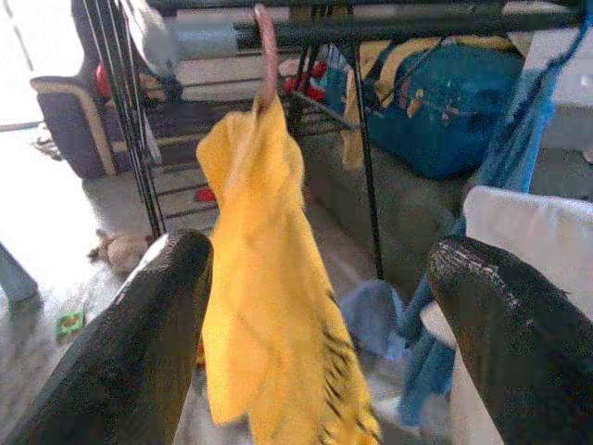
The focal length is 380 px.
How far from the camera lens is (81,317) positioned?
1.069 m

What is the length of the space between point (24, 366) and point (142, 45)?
3.426ft

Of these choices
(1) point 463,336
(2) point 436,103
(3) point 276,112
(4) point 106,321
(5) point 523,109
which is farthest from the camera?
(2) point 436,103

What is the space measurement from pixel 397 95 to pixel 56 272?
3.903 feet

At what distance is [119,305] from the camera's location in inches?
2.67

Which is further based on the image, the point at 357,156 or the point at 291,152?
the point at 357,156

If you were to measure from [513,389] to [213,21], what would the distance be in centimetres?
23.9

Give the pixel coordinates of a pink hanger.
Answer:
[266,51]

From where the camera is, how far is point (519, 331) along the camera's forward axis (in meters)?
0.067

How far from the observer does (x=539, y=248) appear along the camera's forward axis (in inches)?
11.70

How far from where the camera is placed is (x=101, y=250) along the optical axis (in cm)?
129.6

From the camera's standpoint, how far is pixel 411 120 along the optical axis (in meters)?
0.905

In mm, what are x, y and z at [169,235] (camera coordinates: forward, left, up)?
(94, 32, -3)

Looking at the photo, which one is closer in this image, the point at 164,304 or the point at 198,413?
the point at 164,304

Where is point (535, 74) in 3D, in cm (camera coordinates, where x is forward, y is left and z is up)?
(46.6, -29.3, 18.3)

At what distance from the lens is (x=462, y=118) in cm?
80.8

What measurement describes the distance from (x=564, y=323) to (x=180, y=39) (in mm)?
231

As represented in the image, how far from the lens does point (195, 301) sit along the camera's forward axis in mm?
84
